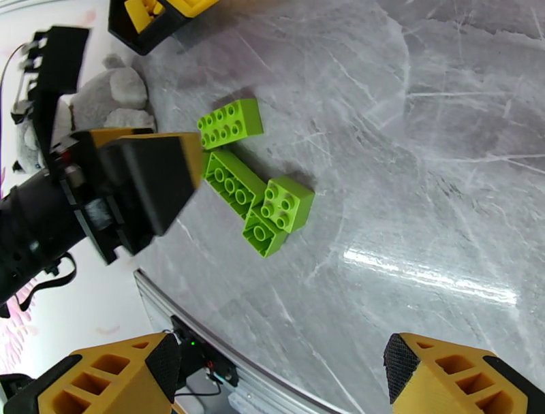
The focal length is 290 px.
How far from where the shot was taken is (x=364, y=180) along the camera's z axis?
0.187m

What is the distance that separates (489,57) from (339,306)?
0.719 ft

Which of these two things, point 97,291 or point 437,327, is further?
point 97,291

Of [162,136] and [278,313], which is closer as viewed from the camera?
[162,136]

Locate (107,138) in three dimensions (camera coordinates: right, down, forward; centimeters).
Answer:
(-13.9, -5.6, 19.5)

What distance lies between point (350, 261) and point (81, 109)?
371 mm

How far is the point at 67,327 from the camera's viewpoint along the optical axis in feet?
1.744

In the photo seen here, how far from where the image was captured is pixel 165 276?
0.495 metres

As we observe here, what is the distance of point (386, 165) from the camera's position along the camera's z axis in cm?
17.4

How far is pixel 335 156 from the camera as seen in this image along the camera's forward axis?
0.197m

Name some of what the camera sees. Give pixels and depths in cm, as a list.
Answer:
- metal rail (242,368): 39.7 cm

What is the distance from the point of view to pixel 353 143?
0.606 feet

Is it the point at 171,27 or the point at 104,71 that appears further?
the point at 104,71

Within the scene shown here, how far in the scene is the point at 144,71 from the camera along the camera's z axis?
0.354 meters

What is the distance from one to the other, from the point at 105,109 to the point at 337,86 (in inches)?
12.18

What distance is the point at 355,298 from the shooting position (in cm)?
21.9

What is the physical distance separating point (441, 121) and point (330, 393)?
0.300 m

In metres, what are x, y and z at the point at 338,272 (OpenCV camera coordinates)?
(0.046, 0.051, 0.224)
